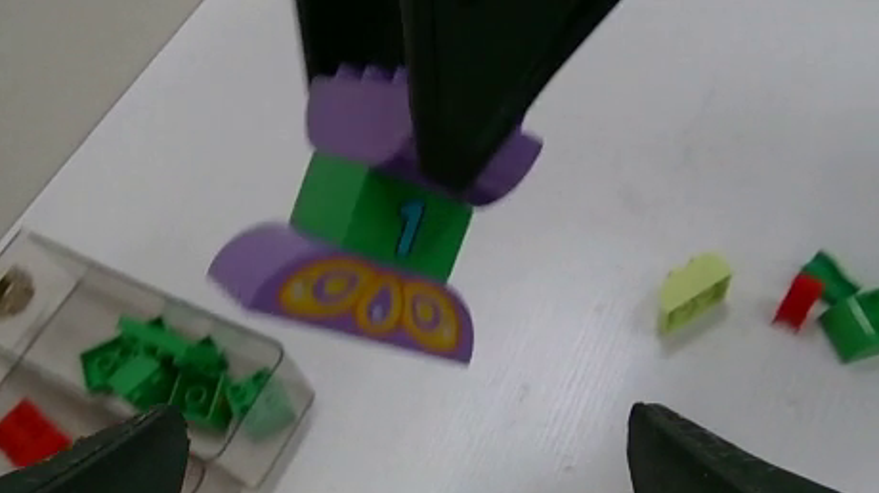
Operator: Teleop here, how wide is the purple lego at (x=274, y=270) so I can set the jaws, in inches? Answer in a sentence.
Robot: The purple lego at (x=274, y=270) is approximately 0.7 in in width.
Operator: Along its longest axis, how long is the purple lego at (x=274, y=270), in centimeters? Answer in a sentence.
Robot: The maximum extent of the purple lego at (x=274, y=270) is roughly 6.4 cm.
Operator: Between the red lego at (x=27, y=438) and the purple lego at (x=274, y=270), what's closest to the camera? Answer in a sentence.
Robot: Of the red lego at (x=27, y=438) and the purple lego at (x=274, y=270), nearest the camera position is the purple lego.
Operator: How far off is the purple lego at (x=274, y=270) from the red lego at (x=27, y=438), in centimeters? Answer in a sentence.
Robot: From the red lego at (x=27, y=438) to the purple lego at (x=274, y=270) it is 37.1 cm.
